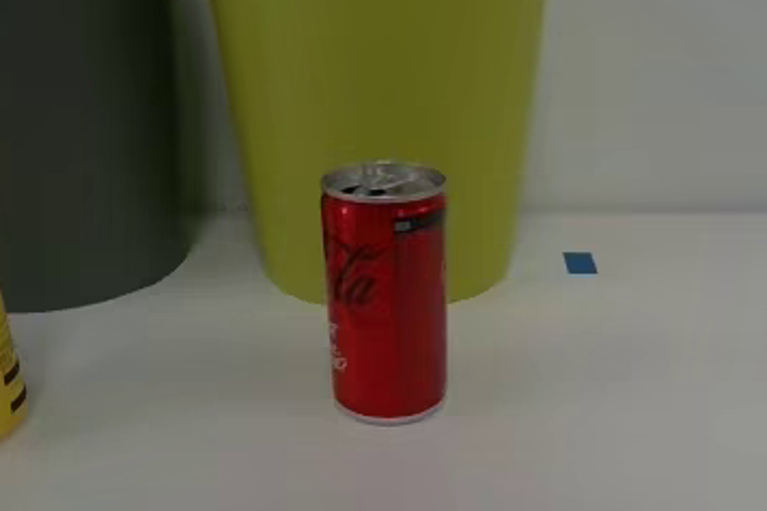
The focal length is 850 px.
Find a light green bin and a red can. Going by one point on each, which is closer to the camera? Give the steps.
Light green bin: at (371, 57), depth ≈ 40.4 cm
Red can: at (386, 294), depth ≈ 34.5 cm
Compare the depths: 34.5 < 40.4
Answer: red can
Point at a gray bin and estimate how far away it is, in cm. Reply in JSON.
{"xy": [63, 80], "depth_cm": 42.1}
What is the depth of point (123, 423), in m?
0.374
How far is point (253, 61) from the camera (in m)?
0.428
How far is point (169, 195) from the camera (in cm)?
51.0
